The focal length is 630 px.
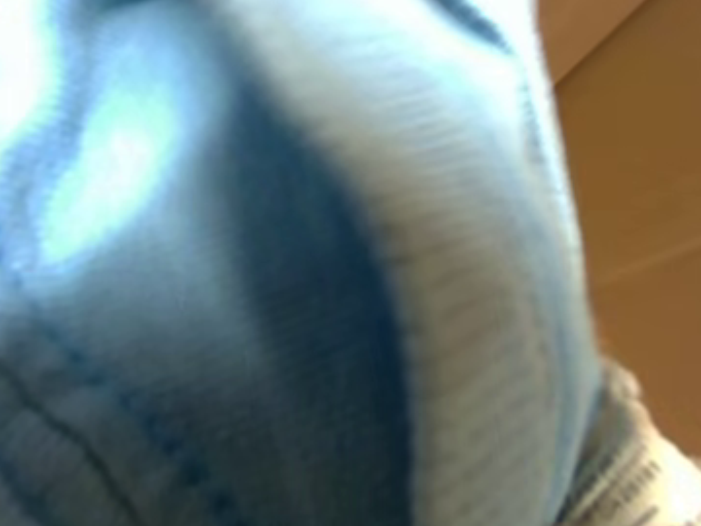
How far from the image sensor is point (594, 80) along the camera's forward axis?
0.495m

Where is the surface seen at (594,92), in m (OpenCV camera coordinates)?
(0.197, -0.137, 0.500)

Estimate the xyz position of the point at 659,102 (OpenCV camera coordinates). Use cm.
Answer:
(23.2, -12.1, 46.5)

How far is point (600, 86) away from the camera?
1.621 ft

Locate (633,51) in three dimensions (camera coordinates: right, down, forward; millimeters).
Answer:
(213, -158, 463)

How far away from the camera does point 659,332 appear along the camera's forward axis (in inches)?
21.31

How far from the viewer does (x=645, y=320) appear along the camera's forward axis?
1.797ft

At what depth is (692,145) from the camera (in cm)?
45.9

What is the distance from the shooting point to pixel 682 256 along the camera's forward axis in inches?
19.64

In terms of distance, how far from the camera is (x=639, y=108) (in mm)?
478

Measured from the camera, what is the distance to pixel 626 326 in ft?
1.860

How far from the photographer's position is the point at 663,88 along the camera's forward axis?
458 millimetres
